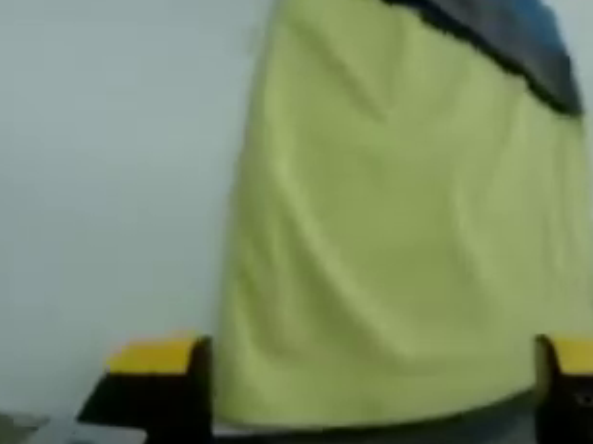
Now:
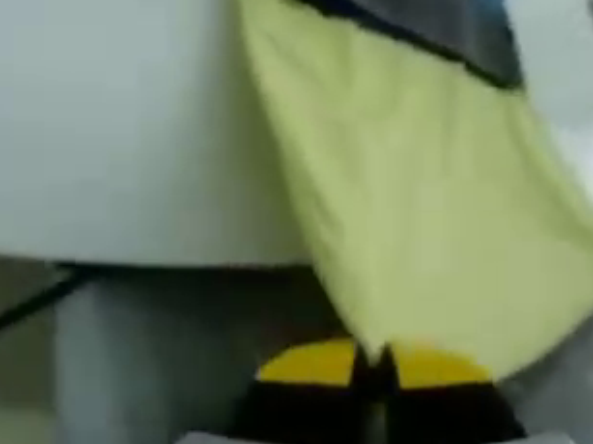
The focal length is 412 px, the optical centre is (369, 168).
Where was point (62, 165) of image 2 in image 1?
[53, 317]
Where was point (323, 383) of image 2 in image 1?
on the gripper
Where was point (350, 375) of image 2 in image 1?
on the gripper
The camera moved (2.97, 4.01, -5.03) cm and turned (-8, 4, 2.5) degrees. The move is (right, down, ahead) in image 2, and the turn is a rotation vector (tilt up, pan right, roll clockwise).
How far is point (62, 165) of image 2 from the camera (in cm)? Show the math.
Match in image 1: (53, 317)
Lens distortion: too large to triangulate
Depth by eye ≈ 14.4 cm
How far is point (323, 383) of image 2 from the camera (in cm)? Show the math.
Match in image 1: it moves with the camera, so can't triangulate
Depth by eye ≈ 8.8 cm
